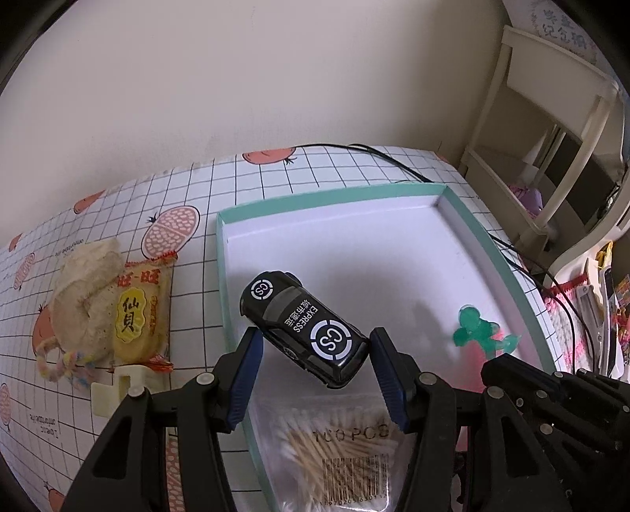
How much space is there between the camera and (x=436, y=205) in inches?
9.34

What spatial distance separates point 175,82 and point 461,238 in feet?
1.267

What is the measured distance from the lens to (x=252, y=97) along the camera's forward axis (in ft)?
0.830

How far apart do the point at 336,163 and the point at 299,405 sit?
0.852 feet

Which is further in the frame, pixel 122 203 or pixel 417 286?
pixel 122 203

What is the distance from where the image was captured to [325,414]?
0.355 ft

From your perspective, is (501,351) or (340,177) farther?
(340,177)

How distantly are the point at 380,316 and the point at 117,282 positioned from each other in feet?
0.670

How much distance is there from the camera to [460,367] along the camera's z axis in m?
0.145

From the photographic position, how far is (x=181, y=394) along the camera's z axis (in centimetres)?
6.4

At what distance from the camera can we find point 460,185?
0.276 metres

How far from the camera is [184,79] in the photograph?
0.202 meters

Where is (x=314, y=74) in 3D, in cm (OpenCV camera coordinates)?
(0.1, -25.3, 24.1)

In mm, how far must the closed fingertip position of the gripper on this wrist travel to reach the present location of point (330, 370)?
34

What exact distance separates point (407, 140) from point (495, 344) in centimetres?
35.2

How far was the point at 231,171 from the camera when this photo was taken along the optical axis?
0.257m

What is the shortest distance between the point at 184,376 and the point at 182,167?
253 mm

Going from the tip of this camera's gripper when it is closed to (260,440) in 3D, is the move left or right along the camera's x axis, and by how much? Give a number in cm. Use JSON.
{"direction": "left", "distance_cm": 3.0}

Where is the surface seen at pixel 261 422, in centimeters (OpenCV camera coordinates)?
(-2.8, 8.3, 11.0)

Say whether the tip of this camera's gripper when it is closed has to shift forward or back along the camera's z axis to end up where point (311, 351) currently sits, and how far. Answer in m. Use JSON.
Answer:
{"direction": "back", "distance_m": 0.029}

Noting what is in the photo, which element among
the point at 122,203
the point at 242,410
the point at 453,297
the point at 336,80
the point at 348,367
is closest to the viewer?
the point at 242,410

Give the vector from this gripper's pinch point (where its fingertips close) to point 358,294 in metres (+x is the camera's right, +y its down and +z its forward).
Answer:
(0.033, -0.016, 0.044)

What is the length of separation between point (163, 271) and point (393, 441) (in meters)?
0.191

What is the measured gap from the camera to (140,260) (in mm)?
184

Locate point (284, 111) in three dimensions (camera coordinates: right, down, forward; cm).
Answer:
(-4.0, -21.6, 28.0)

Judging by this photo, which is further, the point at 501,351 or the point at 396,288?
the point at 396,288

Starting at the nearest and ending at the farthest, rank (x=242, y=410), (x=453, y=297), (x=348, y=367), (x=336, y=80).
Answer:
(x=242, y=410) < (x=348, y=367) < (x=453, y=297) < (x=336, y=80)
